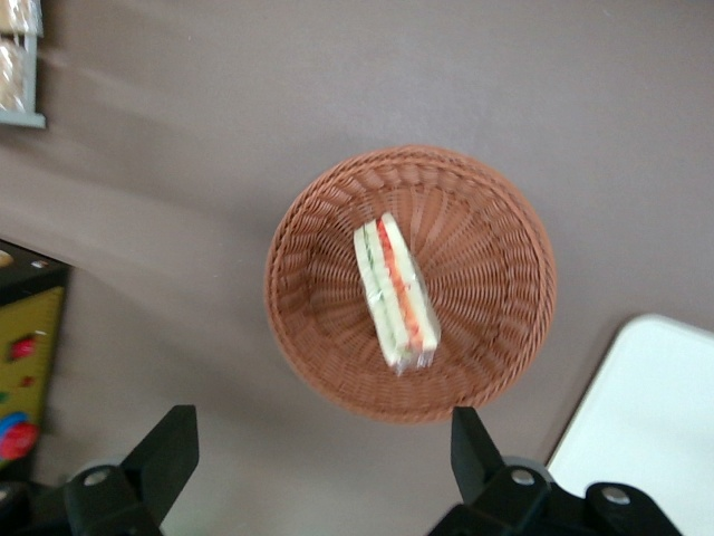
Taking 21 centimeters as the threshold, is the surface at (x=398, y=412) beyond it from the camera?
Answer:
yes
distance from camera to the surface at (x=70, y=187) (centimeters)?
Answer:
49.7 centimeters
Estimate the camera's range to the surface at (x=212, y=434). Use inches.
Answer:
22.2 inches
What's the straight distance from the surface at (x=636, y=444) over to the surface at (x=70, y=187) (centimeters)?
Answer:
73.4 centimeters
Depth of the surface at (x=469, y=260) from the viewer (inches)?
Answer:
18.2 inches
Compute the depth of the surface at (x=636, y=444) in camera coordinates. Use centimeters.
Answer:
51.7 centimeters
